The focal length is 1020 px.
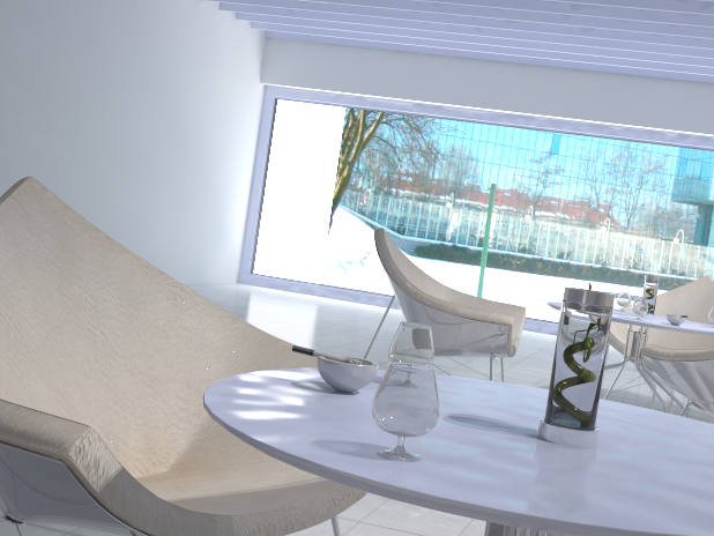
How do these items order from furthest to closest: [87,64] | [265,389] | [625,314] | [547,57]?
[547,57]
[87,64]
[625,314]
[265,389]

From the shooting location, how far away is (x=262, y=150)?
1034 cm

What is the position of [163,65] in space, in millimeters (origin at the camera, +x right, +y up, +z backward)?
(-1556, 1638, -8421)

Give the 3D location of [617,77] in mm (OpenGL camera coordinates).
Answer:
(2361, 1725, -9146)

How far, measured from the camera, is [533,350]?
773cm

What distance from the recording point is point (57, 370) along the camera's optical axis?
6.09 ft

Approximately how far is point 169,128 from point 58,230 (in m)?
6.84

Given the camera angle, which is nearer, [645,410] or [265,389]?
[265,389]

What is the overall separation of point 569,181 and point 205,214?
402 cm

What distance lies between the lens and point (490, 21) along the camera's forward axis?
806 cm

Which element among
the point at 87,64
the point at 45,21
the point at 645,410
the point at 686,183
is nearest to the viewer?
the point at 645,410

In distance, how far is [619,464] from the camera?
1.13m

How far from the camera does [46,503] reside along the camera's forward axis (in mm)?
1431

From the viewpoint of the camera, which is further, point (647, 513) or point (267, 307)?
point (267, 307)

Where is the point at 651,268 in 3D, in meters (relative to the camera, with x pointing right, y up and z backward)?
(3.14, -0.01, -10.75)

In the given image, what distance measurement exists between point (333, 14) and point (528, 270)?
3.82 metres

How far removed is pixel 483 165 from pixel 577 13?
4209mm

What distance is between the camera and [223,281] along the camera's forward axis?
1010 cm

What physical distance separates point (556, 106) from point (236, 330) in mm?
7655

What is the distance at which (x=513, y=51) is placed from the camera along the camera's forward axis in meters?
9.06

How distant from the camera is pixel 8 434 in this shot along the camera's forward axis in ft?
4.22

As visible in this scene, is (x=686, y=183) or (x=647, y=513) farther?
(x=686, y=183)

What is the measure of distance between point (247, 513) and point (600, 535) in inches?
31.0
